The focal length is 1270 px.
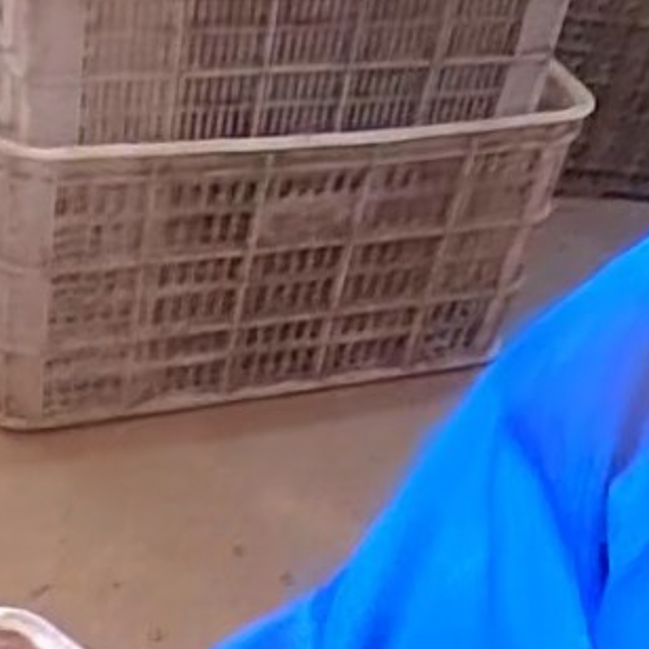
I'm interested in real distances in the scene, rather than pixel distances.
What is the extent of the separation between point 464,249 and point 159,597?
1.543 ft

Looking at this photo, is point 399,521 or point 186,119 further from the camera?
point 186,119

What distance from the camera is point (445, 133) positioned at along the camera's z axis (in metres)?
1.196

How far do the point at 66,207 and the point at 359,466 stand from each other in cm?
43.3

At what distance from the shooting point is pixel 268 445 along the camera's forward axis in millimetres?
1303

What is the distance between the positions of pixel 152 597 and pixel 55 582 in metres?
0.090

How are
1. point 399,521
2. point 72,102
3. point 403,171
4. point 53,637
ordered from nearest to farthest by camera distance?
point 399,521 < point 53,637 < point 72,102 < point 403,171

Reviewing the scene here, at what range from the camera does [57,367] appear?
1.233 meters

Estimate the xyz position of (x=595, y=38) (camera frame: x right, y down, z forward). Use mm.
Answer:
(329, -350, 1624)

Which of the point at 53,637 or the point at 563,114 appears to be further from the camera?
the point at 563,114

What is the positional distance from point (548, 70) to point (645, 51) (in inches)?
18.80

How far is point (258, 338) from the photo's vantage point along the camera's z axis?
51.07 inches

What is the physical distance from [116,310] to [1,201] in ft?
0.529

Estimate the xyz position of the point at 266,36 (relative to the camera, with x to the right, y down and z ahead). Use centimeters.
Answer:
(-5.0, -24.4, 109.0)

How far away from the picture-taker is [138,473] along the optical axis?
1229 millimetres

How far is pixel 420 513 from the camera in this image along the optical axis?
0.340 meters

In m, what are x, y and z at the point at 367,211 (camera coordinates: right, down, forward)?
(0.040, -0.107, 1.231)

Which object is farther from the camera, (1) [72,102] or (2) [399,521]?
(1) [72,102]

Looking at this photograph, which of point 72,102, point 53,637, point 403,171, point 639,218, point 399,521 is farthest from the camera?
point 639,218

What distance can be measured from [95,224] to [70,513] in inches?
10.96

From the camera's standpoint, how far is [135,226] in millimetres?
1120

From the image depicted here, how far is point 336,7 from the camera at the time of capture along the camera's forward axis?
109.6 cm

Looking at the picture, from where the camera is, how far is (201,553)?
1192 millimetres
